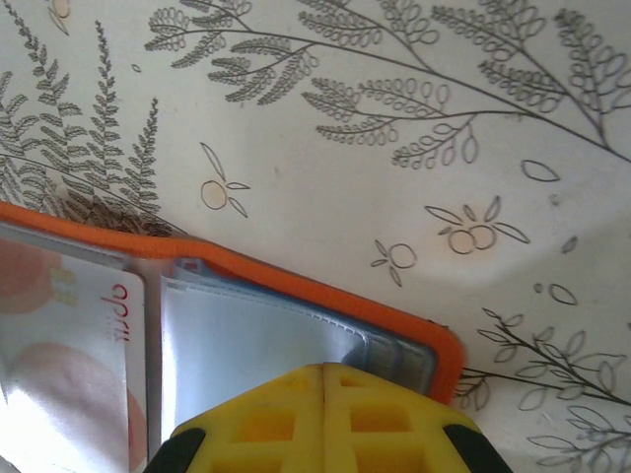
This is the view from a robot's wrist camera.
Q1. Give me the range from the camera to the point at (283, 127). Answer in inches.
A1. approx. 3.5 in

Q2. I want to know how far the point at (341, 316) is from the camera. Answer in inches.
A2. approx. 3.6 in

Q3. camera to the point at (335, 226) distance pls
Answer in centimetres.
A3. approx. 8.9 cm

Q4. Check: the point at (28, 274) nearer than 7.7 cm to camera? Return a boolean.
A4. false

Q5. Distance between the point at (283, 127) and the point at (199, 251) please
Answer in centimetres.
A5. approx. 4.1 cm

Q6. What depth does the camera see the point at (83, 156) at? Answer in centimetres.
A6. approx. 12.3 cm

